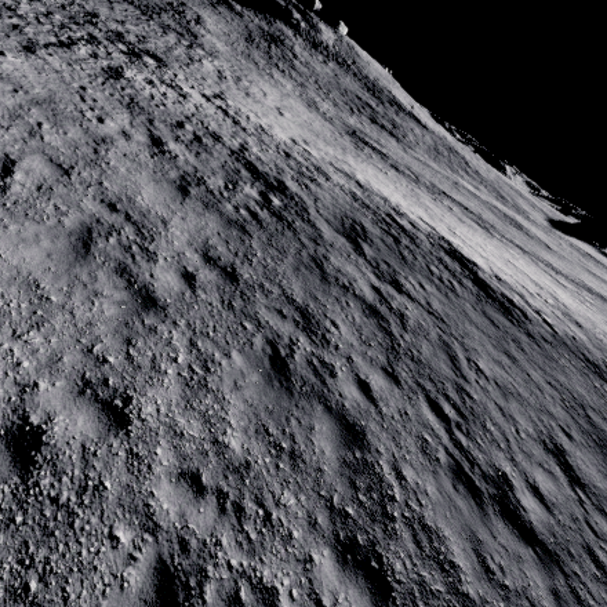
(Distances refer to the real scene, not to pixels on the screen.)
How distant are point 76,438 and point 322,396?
410 cm

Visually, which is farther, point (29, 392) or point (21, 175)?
point (21, 175)

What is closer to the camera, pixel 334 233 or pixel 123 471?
pixel 123 471

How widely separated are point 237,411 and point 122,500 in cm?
211

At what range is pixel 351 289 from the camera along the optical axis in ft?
38.3

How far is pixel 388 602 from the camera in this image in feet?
20.4

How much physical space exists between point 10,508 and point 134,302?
11.3ft

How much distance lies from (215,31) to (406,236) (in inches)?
1494

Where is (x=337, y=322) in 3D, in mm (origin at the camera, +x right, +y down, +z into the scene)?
(775, 374, 10224)

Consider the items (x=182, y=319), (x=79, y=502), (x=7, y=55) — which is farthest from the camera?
(x=7, y=55)

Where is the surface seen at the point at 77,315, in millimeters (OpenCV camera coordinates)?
(-3383, 144, 6644)

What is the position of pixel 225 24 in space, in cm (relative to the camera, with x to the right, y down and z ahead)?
(-889, -3199, 4722)

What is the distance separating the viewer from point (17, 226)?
7175 millimetres

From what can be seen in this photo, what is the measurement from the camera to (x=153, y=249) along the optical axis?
8669 mm

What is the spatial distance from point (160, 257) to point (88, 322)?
2306mm

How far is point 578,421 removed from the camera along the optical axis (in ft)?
41.3

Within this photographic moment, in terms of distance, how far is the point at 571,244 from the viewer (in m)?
61.3

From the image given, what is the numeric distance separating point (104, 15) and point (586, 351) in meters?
31.4

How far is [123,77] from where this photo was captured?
16.0m

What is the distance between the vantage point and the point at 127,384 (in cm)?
630

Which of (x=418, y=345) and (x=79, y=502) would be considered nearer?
(x=79, y=502)

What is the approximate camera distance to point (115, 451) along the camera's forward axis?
5.59 meters

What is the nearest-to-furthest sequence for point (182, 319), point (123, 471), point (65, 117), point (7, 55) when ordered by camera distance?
point (123, 471), point (182, 319), point (65, 117), point (7, 55)
